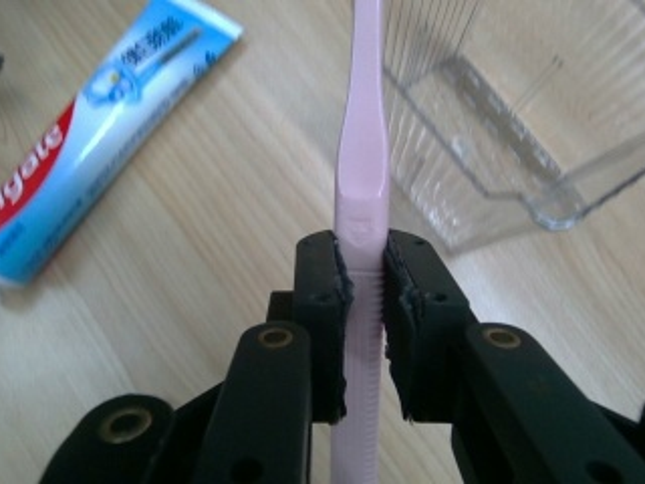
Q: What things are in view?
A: Toothbrush, toothpaste tube, clear container, black gripper, wooden surface
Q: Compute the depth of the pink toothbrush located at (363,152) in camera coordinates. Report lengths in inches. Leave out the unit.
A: 3.4
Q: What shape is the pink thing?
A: It is long, thin and straight.
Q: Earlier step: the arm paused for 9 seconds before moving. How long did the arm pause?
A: The arm paused for 9 seconds.
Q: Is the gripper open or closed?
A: Closed on a pink handle
